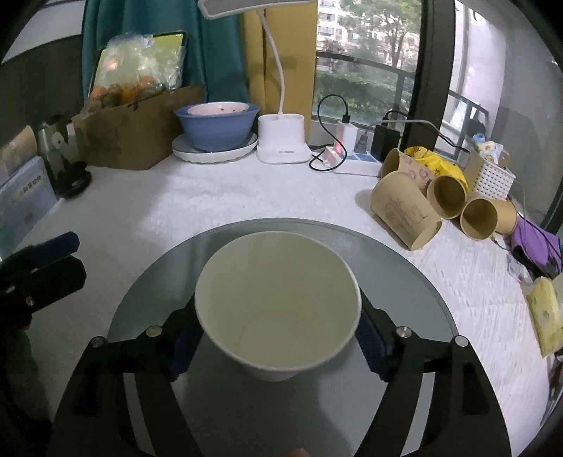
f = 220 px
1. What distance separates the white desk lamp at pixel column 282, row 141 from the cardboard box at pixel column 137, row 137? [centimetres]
27.1 cm
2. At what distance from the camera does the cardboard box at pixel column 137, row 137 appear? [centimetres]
29.3 cm
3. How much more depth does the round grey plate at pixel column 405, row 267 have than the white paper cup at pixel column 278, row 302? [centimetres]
7.2 cm
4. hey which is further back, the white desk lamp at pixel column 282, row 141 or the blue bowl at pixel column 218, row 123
the white desk lamp
